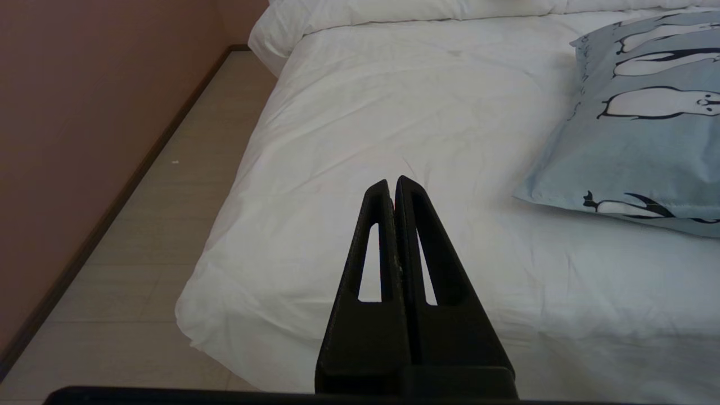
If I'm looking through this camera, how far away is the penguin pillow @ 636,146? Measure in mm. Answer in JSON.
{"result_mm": 377}
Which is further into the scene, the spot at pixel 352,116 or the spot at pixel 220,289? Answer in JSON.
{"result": "spot at pixel 352,116"}
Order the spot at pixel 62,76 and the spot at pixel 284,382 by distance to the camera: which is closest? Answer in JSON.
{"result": "spot at pixel 284,382"}
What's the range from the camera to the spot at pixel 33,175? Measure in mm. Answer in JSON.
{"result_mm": 980}
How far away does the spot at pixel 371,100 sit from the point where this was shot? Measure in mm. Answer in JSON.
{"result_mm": 669}
